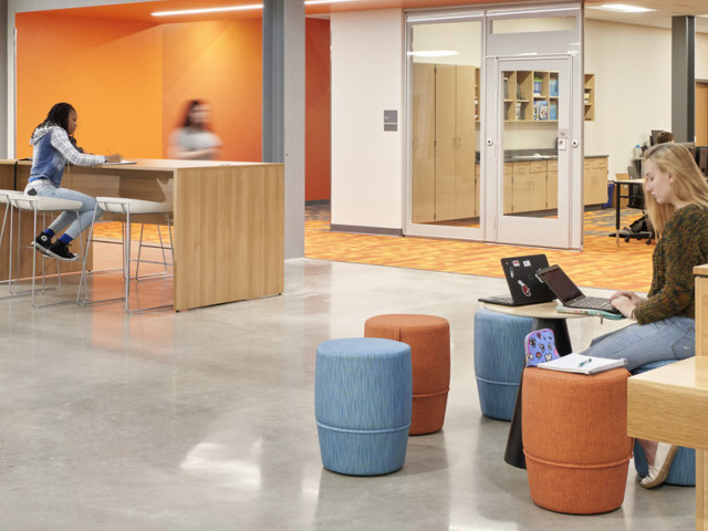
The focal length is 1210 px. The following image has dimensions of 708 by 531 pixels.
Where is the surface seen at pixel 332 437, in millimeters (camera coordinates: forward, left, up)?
(4494, 78, -635)

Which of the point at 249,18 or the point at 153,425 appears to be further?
the point at 249,18

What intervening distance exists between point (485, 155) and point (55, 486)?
8.98 m

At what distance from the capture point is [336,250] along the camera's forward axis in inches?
487

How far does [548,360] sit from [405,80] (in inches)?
361

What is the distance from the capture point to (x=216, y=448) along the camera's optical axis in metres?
4.89

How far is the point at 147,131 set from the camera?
15.9 meters

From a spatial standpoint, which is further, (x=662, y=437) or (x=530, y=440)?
(x=530, y=440)

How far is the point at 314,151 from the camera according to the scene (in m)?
19.1

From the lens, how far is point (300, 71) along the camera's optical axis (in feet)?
36.9

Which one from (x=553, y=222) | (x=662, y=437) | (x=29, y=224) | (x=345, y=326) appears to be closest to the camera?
(x=662, y=437)

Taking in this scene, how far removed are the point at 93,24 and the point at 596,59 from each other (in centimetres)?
665

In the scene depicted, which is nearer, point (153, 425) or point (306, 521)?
point (306, 521)

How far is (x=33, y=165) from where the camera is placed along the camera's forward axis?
8949 mm

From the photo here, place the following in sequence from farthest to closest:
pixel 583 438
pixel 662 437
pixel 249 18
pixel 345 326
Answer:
pixel 249 18 > pixel 345 326 > pixel 583 438 > pixel 662 437

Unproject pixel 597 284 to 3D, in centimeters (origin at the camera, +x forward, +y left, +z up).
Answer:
(934, -190, -15)

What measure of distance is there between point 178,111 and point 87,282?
6.65m

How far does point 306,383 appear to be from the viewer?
6.11 metres

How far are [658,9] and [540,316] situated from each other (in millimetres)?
11537

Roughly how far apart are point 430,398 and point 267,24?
22.2 ft

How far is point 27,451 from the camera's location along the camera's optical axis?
4.87 m

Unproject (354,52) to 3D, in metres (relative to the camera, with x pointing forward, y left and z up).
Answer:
(13.66, -0.01, 2.41)

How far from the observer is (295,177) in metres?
11.4
